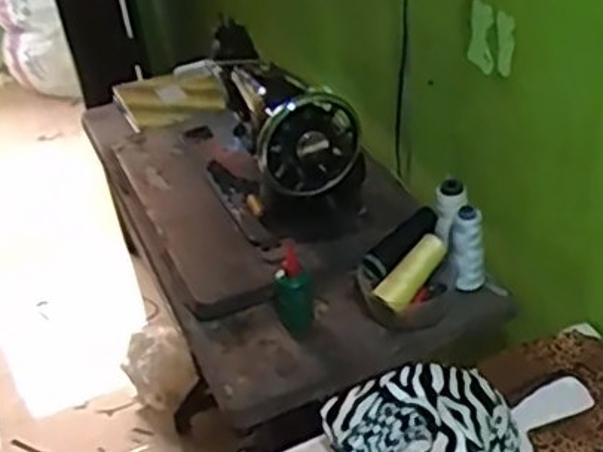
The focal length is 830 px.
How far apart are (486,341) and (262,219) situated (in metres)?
0.399

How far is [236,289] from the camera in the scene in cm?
110.5

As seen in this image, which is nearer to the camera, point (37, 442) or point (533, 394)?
point (533, 394)

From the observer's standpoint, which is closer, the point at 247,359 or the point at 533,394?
the point at 533,394

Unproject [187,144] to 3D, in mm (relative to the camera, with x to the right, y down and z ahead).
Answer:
(-192, -137, 1416)

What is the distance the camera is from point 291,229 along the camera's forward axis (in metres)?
1.172

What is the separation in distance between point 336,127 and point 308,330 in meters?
0.263

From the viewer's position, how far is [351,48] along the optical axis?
4.653ft

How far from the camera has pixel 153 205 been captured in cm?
122.1

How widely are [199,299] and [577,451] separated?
522mm

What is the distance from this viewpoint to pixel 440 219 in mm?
1063

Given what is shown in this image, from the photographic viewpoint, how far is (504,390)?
0.878 meters

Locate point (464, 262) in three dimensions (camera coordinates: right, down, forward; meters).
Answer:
(0.205, 0.046, 1.034)

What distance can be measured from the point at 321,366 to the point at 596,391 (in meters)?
0.315

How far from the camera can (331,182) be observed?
1.103m

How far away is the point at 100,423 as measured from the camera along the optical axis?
6.261 ft

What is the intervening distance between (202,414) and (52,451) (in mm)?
336

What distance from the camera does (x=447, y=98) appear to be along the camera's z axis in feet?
3.809

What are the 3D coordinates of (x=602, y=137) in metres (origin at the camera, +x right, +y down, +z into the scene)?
(0.318, -0.094, 0.865)

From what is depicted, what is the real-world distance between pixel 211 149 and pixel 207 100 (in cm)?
13.5

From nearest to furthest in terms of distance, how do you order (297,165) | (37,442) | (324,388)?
(324,388), (297,165), (37,442)

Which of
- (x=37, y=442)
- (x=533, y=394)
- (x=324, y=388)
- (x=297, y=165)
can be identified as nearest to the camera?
(x=533, y=394)
